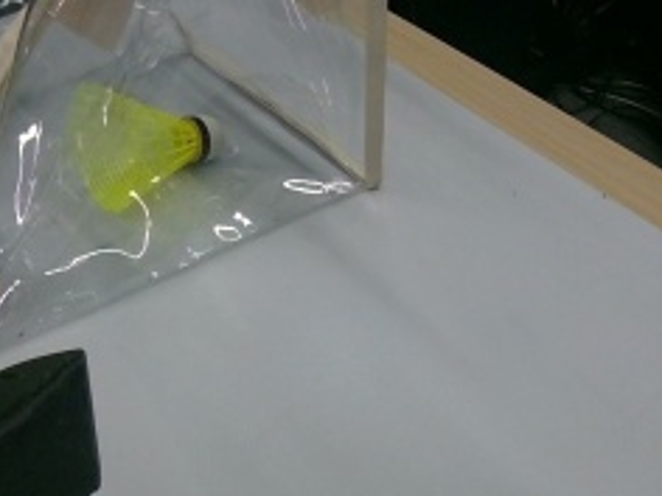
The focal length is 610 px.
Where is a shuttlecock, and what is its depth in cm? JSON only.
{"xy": [138, 144], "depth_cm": 32.4}
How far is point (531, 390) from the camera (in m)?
0.28
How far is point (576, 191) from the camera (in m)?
0.39
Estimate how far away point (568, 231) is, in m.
0.36
